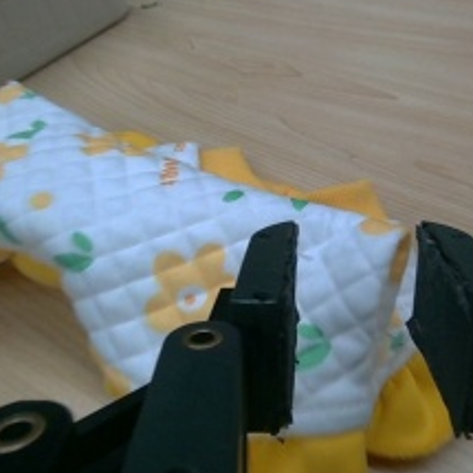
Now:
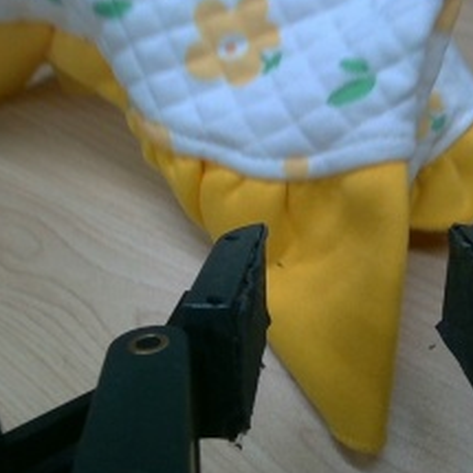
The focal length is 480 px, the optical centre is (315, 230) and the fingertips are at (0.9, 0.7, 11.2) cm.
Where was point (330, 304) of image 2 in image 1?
out of view
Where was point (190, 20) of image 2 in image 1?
[149, 273]
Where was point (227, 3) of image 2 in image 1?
[185, 255]
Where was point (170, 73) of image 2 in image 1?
[130, 324]
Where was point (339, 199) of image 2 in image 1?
[301, 456]
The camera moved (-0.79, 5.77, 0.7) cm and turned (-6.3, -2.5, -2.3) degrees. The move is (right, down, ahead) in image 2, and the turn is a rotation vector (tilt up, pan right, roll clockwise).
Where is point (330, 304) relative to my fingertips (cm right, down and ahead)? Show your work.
In image 1: out of view, so can't triangulate
Estimated depth ≈ 13.3 cm
Right of the camera = (x − centre x) × depth ÷ focal length = (330 − 315) × 13.3 ÷ 480 = 0.4 cm
Down from the camera = (y − centre y) × depth ÷ focal length = (304 − 230) × 13.3 ÷ 480 = 2.1 cm
From the fingertips = (right, down, depth) − fingertips = (0.4, 2.1, 13.3) − (0.9, 0.7, 11.2) = (-0.5, 1.4, 2.1) cm
Between the fingers? no
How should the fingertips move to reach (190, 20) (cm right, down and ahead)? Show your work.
In image 1: (149, 273)
Lens distortion: small
Without the rotation = (149, 273) rotated by (6.3, 2.5, 2.3) degrees = (172, 214)
Disparity in y = 214 − 20 = 194 px
Pixels from centre = 214 − 230 = -16 px
Depth = (focal length × move down − pixels from centre × move ahead) ÷ disparity = (480 × 5.77 − (-16) × 0.7) ÷ 194 = (2769.6 − (-11.2)) ÷ 194 = 2780.8 ÷ 194 = 14.3 cm
Right of the camera = (x − centre x) × depth ÷ focal length = (190 − 315) × 14.3 ÷ 480 = -3.7 cm
Down from the camera = (y − centre y) × depth ÷ focal length = (20 − 230) × 14.3 ÷ 480 = -6.3 cm
From the fingertips = (right, down, depth) − fingertips = (-3.7, -6.3, 14.3) − (0.9, 0.7, 11.2) = (-4.6, -7.0, 3.1) cm
Between the fingers? no
